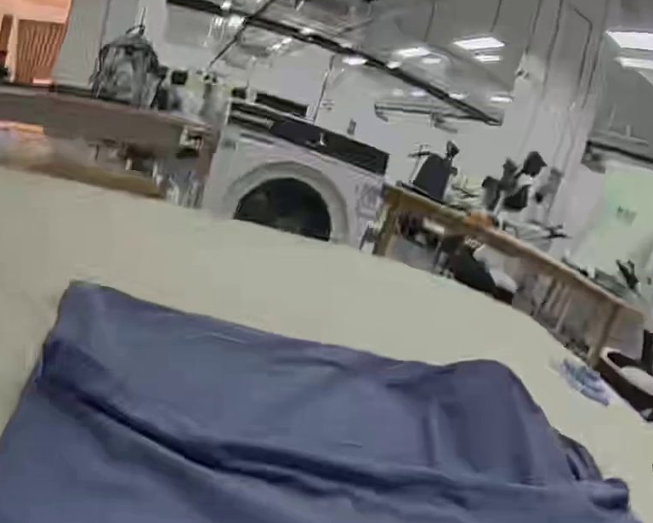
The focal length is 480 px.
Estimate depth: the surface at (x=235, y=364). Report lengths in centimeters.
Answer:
43.1 cm.
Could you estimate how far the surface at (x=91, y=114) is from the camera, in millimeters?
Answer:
Depth: 1447 mm.
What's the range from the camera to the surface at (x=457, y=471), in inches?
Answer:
About 17.0 in.
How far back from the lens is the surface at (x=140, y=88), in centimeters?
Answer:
About 162.6 cm from the camera.
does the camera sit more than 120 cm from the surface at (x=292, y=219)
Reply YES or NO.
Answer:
YES.
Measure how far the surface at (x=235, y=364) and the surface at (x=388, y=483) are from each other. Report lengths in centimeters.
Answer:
That's roughly 17.3 cm.
